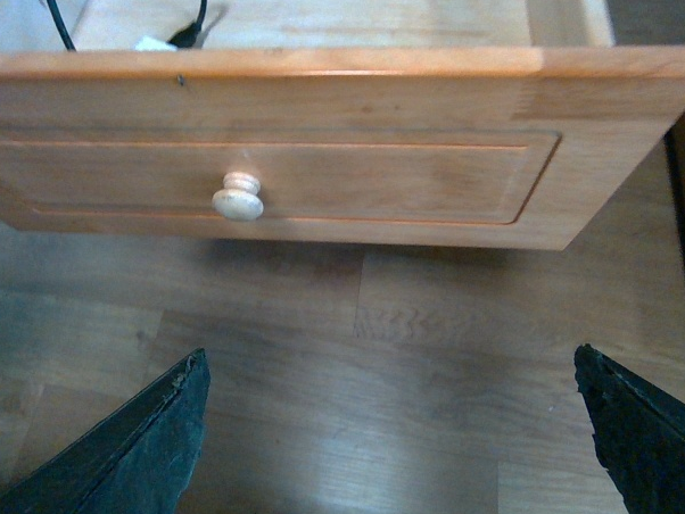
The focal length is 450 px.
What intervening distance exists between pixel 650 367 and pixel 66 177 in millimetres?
571

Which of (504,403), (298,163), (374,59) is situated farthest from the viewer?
(504,403)

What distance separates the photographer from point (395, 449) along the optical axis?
0.483 meters

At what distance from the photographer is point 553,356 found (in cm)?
50.5

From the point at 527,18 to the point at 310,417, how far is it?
1.404ft

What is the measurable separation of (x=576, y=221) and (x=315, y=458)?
0.376 m

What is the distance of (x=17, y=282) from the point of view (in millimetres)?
611

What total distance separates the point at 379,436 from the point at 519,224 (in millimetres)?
328

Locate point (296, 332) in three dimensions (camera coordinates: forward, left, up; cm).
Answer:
(54.4, 5.5, -9.1)

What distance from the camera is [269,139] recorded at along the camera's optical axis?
0.197m

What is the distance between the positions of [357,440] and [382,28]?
0.400 m

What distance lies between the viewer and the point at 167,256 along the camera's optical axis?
603 mm

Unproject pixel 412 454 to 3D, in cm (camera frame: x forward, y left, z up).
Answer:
(47.9, -7.5, -21.1)

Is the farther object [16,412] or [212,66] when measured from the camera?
[16,412]

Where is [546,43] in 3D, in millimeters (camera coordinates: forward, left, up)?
(264, -120, 126)

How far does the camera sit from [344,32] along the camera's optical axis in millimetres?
320

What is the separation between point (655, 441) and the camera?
0.243ft

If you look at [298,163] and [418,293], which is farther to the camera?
[418,293]

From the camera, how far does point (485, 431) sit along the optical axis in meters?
0.481

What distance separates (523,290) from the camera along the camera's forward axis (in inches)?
21.16

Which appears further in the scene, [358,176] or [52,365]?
[52,365]

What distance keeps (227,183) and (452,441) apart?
1.275ft

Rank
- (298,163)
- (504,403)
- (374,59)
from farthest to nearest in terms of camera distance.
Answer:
(504,403), (298,163), (374,59)
